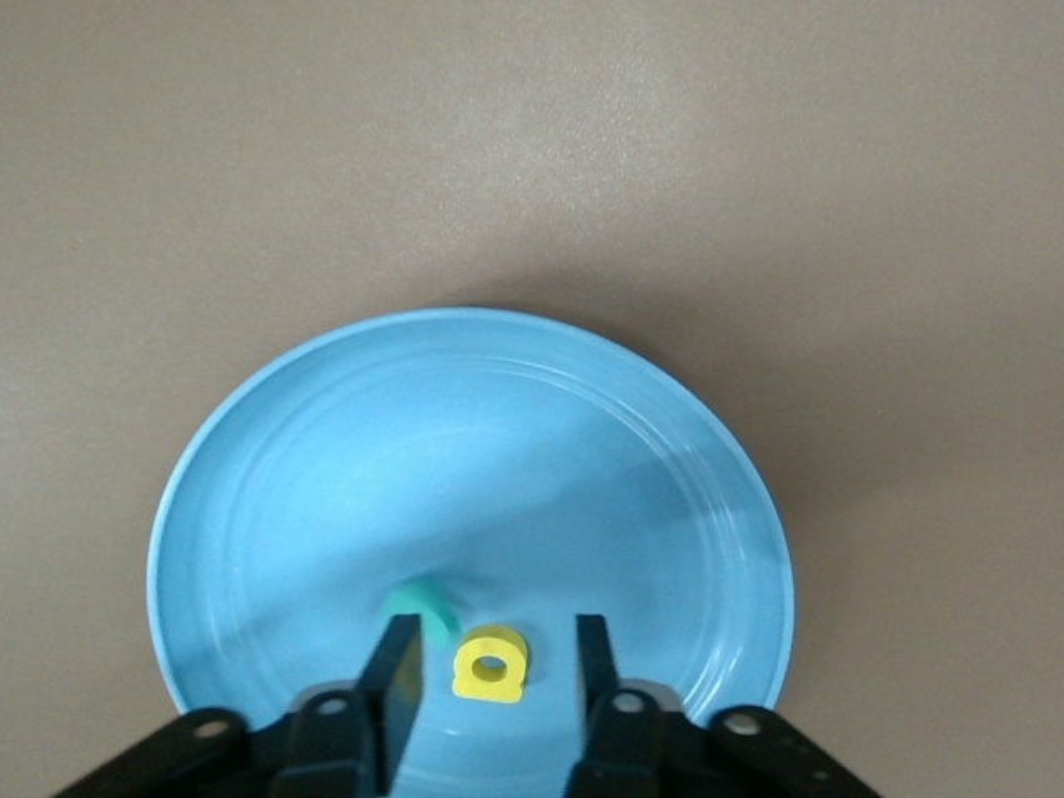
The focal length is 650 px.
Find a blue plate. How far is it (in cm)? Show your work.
Location: (496, 458)
Endpoints: (150, 552), (787, 552)
Span in the image = 787 - 150 = 637 px
Real span ≈ 18.8 cm
Distance from the camera = focal length × real span / span in the image = 650 × 18.8 / 637 = 19.2 cm
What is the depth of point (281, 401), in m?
0.191
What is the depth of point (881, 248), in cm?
19.1
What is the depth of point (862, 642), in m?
0.224
